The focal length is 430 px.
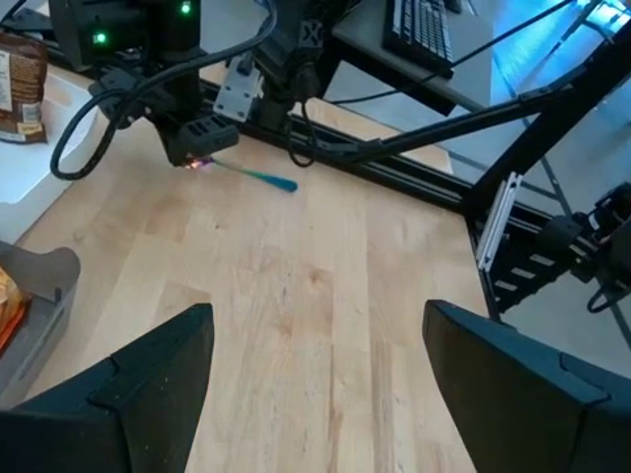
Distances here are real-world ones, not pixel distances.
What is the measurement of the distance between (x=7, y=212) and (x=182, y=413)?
1.179 ft

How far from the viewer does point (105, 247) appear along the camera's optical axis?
1.390 ft

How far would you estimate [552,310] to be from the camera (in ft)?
7.150

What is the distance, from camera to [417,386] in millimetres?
481

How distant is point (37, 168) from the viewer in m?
0.441

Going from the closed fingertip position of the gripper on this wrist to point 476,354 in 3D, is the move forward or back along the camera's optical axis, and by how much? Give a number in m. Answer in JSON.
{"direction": "back", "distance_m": 0.024}

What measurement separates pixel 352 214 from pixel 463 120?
202 millimetres

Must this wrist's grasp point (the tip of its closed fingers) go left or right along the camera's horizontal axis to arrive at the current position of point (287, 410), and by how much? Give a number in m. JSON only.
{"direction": "left", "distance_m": 0.027}

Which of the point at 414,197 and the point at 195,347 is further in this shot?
the point at 414,197

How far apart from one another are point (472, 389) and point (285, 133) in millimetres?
590

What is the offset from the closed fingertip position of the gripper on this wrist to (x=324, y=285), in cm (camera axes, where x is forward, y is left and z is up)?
(40.4, -0.9, -3.9)

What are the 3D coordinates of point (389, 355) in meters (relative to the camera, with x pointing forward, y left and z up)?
(0.491, -0.083, -0.135)

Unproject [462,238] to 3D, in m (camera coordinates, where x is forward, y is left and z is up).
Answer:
(0.694, -0.229, -0.003)

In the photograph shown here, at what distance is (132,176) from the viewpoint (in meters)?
0.497

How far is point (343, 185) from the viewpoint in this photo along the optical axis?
655 mm

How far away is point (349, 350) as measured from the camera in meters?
0.473

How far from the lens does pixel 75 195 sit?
44.7 centimetres

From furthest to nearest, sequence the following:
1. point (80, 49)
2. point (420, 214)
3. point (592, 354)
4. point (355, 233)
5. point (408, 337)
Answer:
point (592, 354)
point (420, 214)
point (355, 233)
point (408, 337)
point (80, 49)

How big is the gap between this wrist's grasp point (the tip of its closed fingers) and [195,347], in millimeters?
34

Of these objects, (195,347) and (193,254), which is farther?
(193,254)

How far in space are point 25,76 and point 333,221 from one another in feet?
1.288

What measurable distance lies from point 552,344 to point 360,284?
184.5 centimetres

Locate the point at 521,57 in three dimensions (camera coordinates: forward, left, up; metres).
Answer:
(4.205, -1.933, 1.697)

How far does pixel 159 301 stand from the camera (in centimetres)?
41.3

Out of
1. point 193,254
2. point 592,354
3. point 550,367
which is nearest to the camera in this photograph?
point 550,367

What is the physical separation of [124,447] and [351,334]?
1.451 feet

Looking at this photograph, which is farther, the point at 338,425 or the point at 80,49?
the point at 338,425
